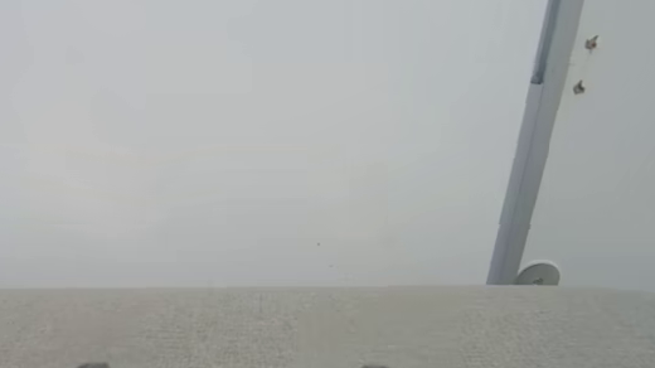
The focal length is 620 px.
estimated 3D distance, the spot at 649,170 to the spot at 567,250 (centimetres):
10.3
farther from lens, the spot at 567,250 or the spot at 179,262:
spot at 567,250
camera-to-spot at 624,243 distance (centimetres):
67.8
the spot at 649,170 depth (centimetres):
64.6
